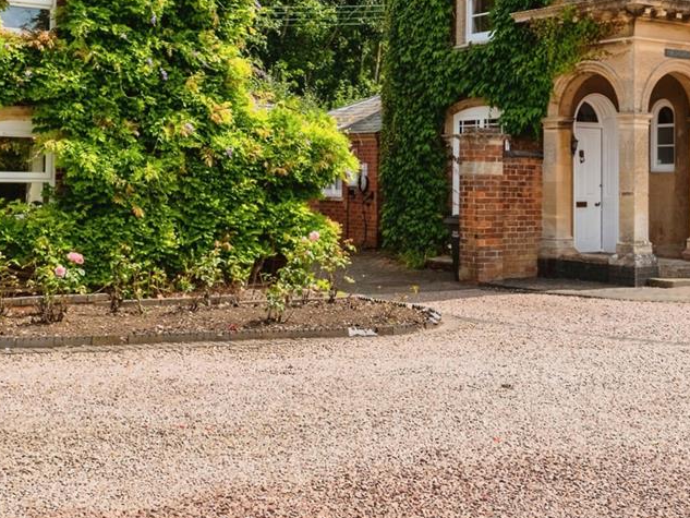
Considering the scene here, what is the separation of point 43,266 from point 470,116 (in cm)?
951

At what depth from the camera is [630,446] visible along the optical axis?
6391mm

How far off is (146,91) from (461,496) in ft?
31.3

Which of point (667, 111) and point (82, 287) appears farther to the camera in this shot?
point (667, 111)

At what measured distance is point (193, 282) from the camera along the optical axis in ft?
46.3

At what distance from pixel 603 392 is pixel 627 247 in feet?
28.8

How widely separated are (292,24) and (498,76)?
23550 mm

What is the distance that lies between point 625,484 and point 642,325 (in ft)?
22.1

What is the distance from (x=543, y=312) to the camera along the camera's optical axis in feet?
43.7

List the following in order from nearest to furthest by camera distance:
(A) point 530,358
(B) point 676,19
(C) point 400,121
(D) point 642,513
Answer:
(D) point 642,513 → (A) point 530,358 → (B) point 676,19 → (C) point 400,121

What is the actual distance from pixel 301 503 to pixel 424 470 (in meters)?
0.87

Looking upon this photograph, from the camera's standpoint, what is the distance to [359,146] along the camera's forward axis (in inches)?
939

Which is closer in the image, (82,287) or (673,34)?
(82,287)

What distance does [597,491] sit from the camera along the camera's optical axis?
5505mm

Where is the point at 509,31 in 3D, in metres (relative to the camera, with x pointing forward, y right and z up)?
(18.13, 2.96, 4.09)

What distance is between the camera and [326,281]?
1277 centimetres

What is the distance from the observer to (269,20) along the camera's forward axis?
38.6 meters

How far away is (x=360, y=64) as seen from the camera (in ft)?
141

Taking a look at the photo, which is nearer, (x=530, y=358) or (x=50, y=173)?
(x=530, y=358)

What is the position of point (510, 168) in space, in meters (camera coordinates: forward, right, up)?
(16.84, 2.74, 1.50)

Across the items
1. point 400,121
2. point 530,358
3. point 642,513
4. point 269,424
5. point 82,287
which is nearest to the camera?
point 642,513

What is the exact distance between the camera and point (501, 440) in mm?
6552

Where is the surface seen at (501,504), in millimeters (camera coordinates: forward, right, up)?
(5287, 794, -1221)
